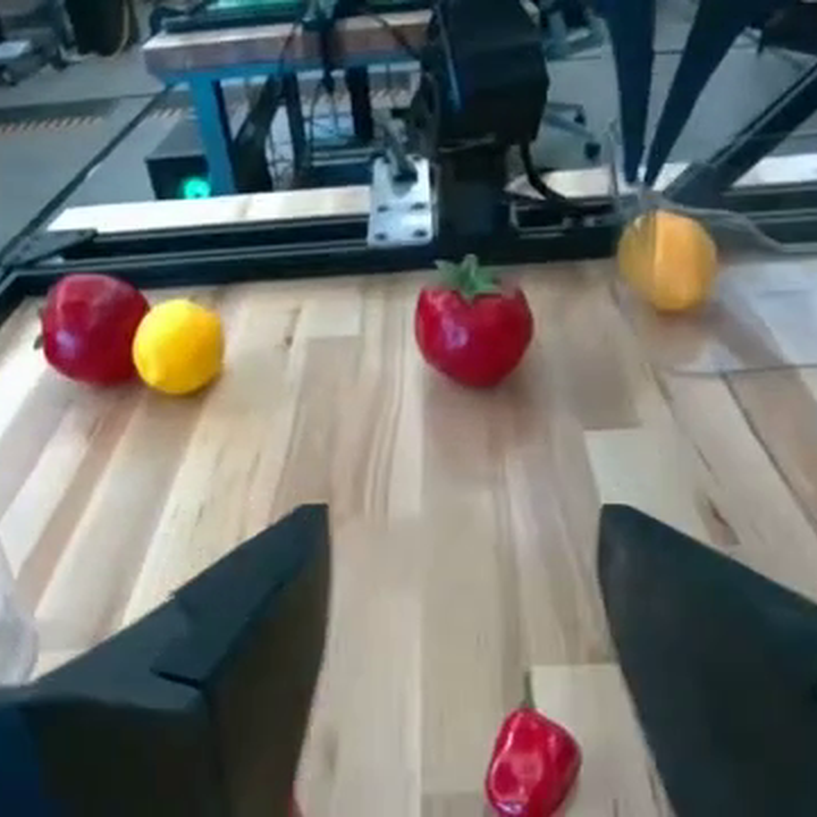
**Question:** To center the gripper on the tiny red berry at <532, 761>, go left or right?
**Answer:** Right for the tiny red berry at <532, 761>.

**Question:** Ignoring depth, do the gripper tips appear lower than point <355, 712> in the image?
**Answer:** No.

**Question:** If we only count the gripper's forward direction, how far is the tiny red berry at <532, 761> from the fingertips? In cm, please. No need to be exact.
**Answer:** The tiny red berry at <532, 761> is 9 cm ahead.

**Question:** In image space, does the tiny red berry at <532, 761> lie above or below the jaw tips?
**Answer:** In the frame, the tiny red berry at <532, 761> is below the jaw tips.

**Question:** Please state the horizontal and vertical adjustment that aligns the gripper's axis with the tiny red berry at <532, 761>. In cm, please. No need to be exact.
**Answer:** In the gripper's frame, pointing the fingers straight at the tiny red berry at <532, 761> calls for a shift of 3 cm right and 13 cm down.

